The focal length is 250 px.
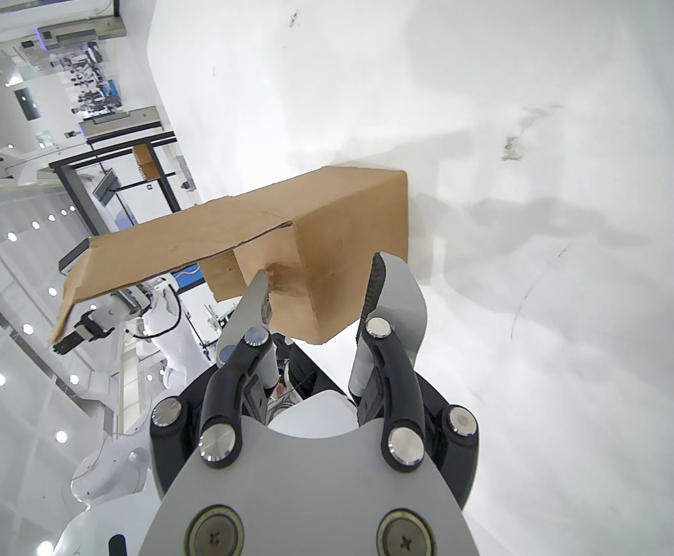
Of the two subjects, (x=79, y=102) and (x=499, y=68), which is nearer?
(x=499, y=68)

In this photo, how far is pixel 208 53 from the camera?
27.8cm

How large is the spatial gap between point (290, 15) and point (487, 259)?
0.19 meters

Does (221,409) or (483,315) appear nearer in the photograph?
(221,409)

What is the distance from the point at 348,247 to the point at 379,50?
0.317 ft

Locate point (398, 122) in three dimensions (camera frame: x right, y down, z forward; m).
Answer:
(0.037, -0.074, 0.128)

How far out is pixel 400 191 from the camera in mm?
139

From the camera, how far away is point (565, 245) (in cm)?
9.1

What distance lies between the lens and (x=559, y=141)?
0.08m

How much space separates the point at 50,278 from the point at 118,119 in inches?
116.89

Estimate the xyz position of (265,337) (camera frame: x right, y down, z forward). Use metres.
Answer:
(-0.021, 0.024, 0.084)

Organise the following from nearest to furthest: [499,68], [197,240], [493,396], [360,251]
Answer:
[499,68] < [197,240] < [360,251] < [493,396]

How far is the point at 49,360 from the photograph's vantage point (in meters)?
3.42

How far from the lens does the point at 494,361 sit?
0.14 m

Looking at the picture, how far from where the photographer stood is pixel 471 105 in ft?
0.32

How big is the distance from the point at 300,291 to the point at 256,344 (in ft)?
0.16

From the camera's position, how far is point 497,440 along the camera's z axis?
17.0 cm

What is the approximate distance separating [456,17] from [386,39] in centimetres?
3.6

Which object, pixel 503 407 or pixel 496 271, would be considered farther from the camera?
pixel 503 407

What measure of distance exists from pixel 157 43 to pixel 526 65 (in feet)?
1.98

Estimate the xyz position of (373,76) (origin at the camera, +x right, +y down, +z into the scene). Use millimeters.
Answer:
(24, -99, 127)

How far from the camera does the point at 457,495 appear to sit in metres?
0.05

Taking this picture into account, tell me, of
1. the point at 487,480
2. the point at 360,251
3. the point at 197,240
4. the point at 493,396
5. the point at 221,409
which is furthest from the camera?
the point at 487,480
